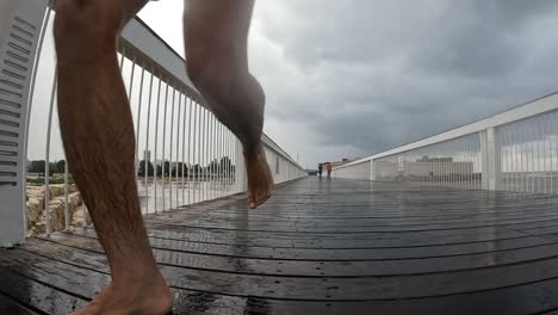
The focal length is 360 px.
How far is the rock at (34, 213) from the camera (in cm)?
229.1
